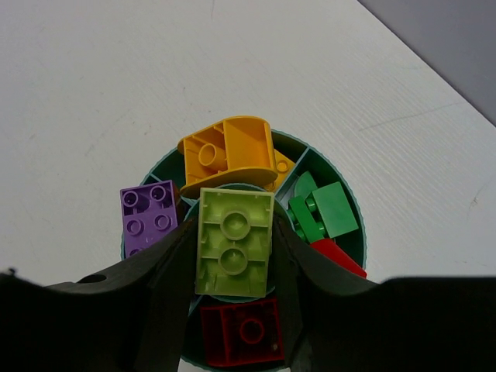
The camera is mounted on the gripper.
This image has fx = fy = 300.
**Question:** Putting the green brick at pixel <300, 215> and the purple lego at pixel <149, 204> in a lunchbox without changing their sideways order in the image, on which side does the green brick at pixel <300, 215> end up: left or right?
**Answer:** right

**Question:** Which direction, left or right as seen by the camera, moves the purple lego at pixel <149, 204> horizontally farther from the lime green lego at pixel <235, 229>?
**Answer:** left

